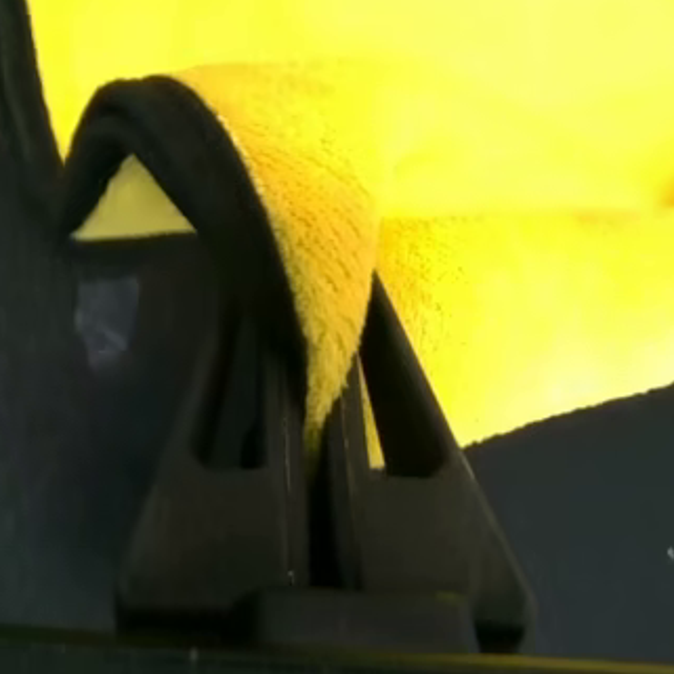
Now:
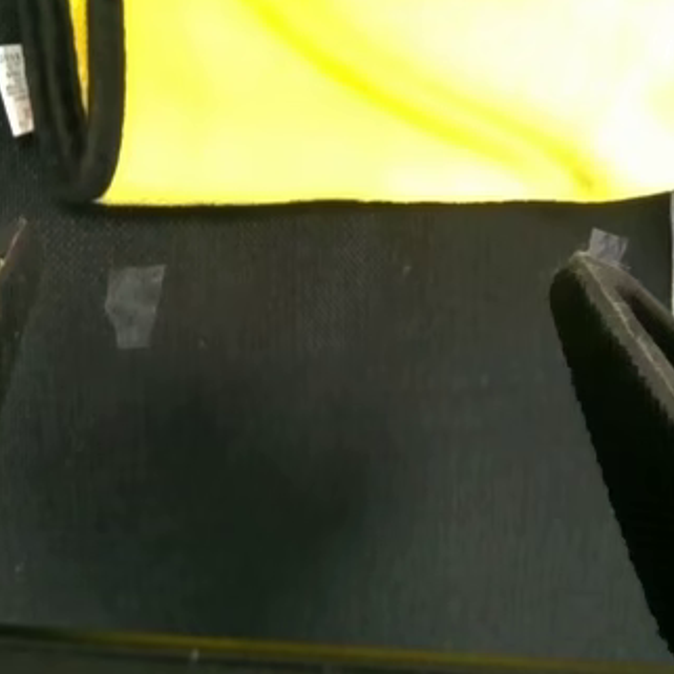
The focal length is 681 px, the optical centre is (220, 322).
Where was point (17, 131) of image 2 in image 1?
out of view
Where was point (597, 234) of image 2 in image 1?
hidden
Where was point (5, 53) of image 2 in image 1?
out of view
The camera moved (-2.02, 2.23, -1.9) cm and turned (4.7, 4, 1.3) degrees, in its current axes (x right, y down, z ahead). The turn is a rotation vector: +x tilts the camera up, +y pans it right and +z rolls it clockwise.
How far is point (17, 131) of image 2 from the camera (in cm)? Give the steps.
Match in image 1: out of view, so can't triangulate
Depth by eye: about 19.5 cm
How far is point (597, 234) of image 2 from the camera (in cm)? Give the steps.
Match in image 1: hidden, so can't triangulate
Depth by eye: about 29.1 cm
